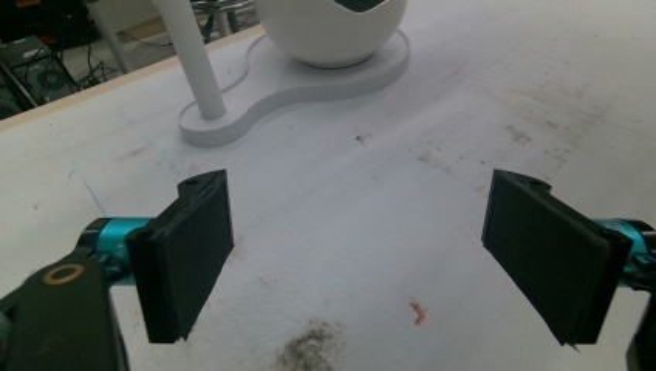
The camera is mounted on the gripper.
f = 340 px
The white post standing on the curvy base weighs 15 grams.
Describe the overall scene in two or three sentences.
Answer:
Two black gripper fingers with teal parts reach in over a smudged, whitish work surface. Near the far edge stands a white object with a rounded body and an upright post on a curvy base. Beyond the edge, dark equipment and cables can be seen in the background.
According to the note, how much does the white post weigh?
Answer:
15 grams
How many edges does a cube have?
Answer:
A cube has twelve edges.
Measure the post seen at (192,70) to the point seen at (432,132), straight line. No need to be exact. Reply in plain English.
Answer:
The segment joining the post seen at (192,70) and the point seen at (432,132) has a length of 0.19 meters.
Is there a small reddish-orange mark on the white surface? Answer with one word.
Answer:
Yes
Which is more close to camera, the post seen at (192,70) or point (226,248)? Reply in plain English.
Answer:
Out of the post seen at (192,70) and point (226,248), closest to the camera is point (226,248).
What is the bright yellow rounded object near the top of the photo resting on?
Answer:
The rounded object is white, not yellow, and it rests on a curvy white base.
